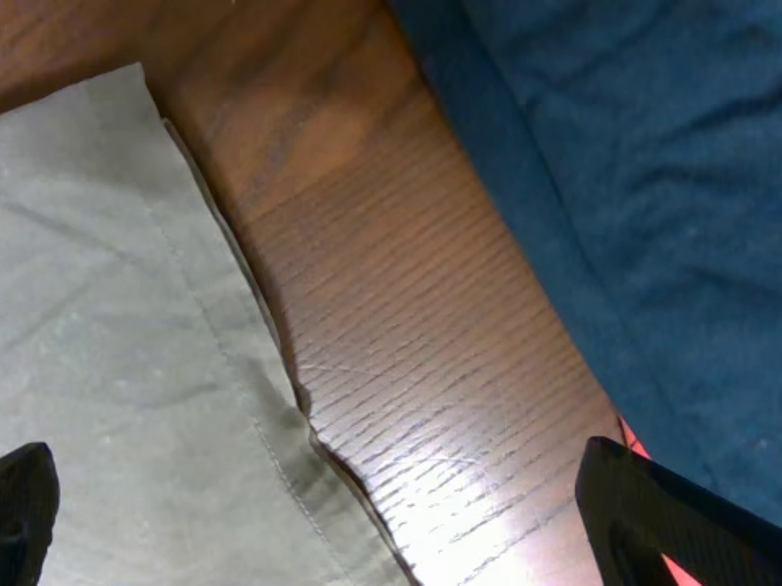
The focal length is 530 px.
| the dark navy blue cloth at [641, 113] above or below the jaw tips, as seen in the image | above |
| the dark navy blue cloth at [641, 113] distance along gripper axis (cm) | 9.7 |
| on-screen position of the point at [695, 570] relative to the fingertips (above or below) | below |
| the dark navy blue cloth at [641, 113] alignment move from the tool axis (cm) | 10.0 right / 5.4 up |
